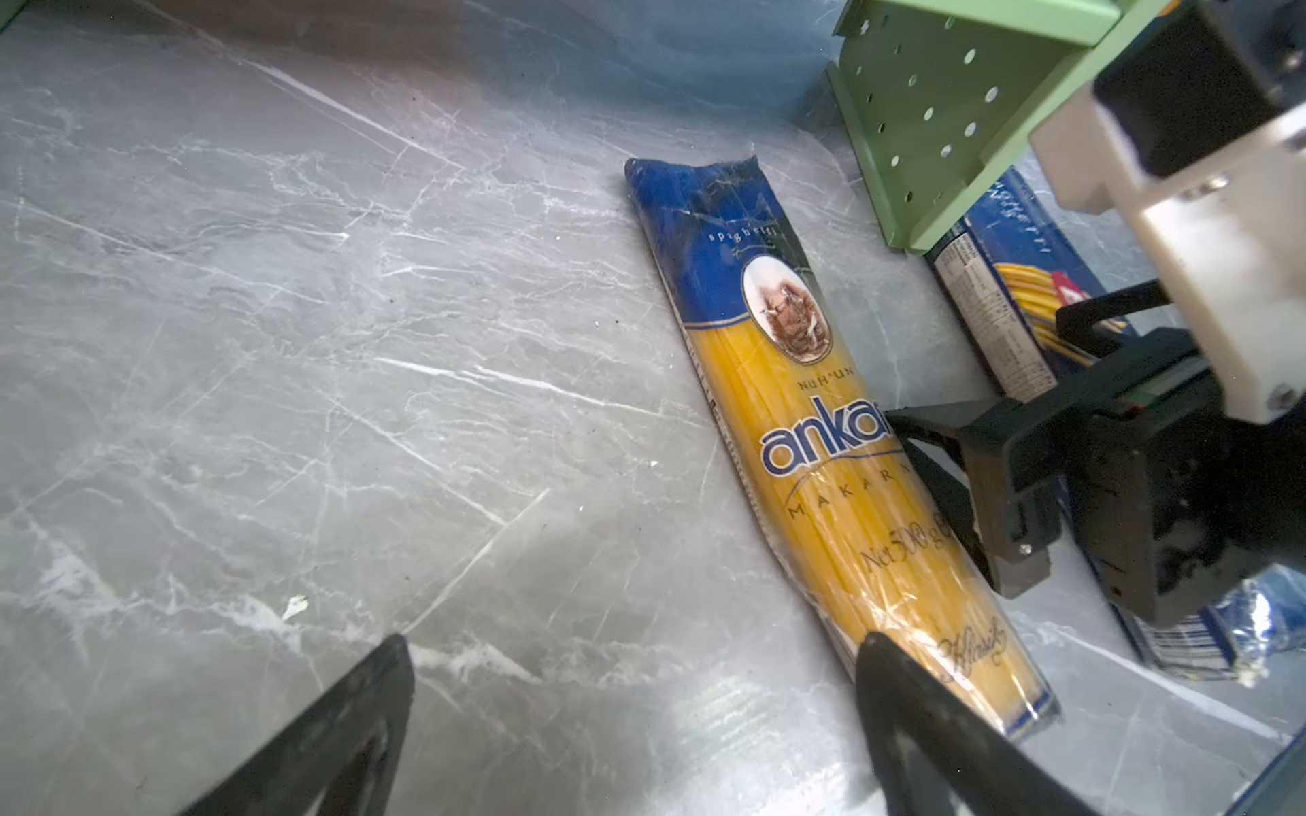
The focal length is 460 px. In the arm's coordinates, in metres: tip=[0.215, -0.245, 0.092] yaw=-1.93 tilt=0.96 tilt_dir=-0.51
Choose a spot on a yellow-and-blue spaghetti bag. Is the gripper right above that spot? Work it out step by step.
Yellow-and-blue spaghetti bag: pixel (859, 536)
Where the gripper would land: (586, 660)
Gap right in the picture ≈ 0.093 m
Gap up in the picture ≈ 0.036 m
Picture right, in the arm's axes = (cos(yaw), sin(yaw)) = (cos(-1.93), sin(-1.93)) = (-0.352, -0.936)
Picture up, in the arm's axes = (-sin(yaw), cos(yaw)) = (0.936, -0.352)
Move = gap right × picture right + gap up × picture up = 0.093 × (-0.352, -0.936) + 0.036 × (0.936, -0.352) = (0.001, -0.100) m
Goal = tip + move = (0.215, -0.245) + (0.001, -0.100) = (0.216, -0.345) m
Length of the move = √(0.001² + (-0.100)²) = 0.100 m
Lined up (within 0.02 m)? 0.100 ≥ 0.02, so no
